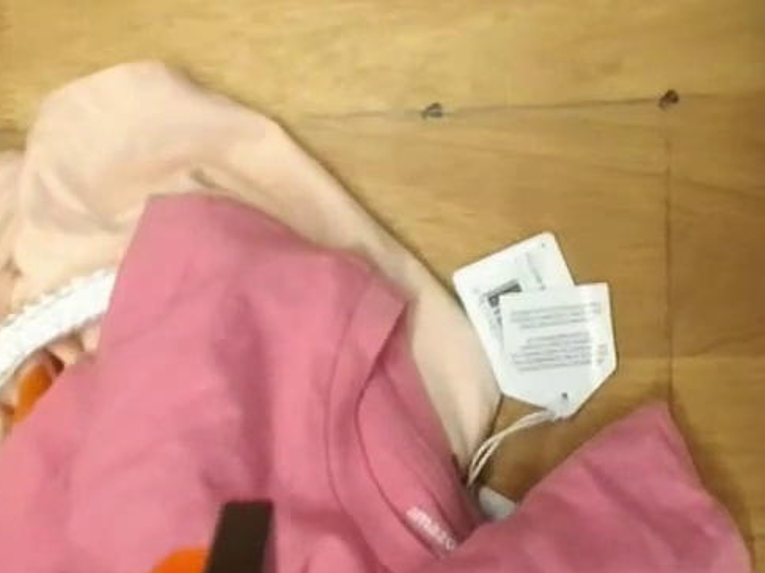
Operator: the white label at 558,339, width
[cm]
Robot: Approximately 3.3 cm.
